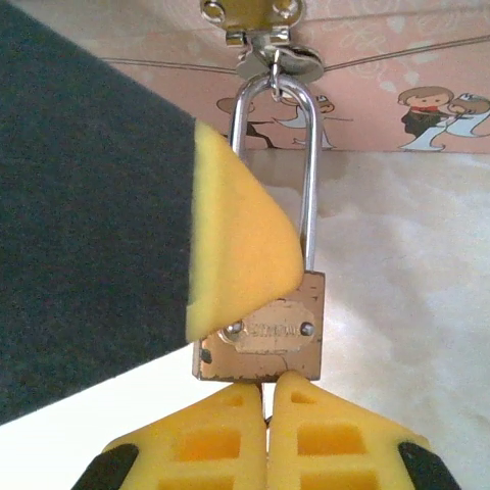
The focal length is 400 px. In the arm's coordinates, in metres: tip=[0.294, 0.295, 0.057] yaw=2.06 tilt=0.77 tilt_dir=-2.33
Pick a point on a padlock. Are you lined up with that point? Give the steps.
Padlock: at (277, 333)
Where the gripper would land if it went straight down: (304, 387)
Error right in the image ~ 0.004 m
Error up in the image ~ 0.015 m
Image right, in the arm's axes = (cos(yaw), sin(yaw)) = (cos(2.06), sin(2.06)) = (-0.470, 0.883)
Image up, in the arm's axes = (-sin(yaw), cos(yaw)) = (-0.883, -0.470)
Move = error right * image right + error up * image up = 0.004 * (-0.470, 0.883) + 0.015 * (-0.883, -0.470) = (-0.015, -0.004) m
New position = tip + move = (0.294, 0.295) + (-0.015, -0.004) = (0.279, 0.291) m
Distance to move = sqrt((-0.015)**2 + (-0.004)**2) = 0.016 m
Lined up (within 0.02 m)? 0.016 < 0.02, so yes
